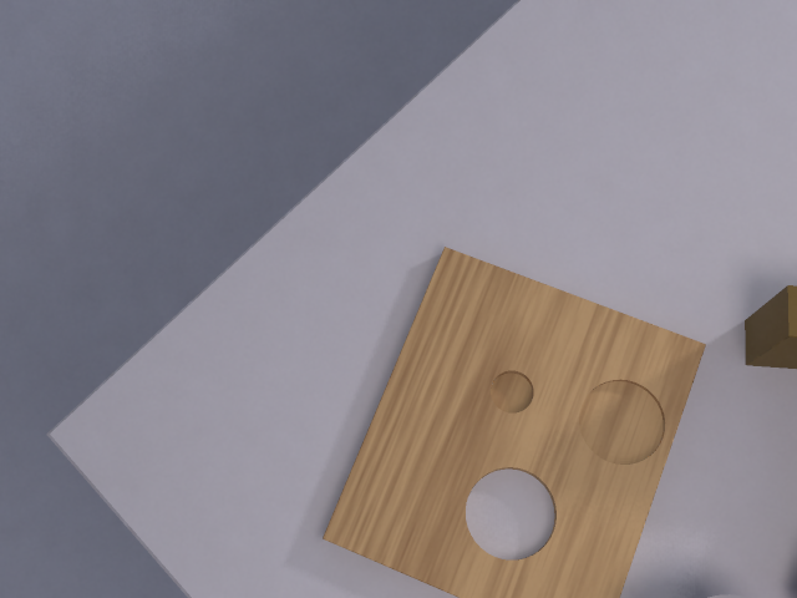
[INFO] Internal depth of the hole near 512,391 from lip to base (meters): 0.007
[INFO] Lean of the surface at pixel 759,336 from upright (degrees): 0
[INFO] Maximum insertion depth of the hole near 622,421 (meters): 0.005
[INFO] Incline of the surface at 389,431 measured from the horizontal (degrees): 0
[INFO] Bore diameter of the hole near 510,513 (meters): 0.048
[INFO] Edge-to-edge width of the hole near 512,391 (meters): 0.024
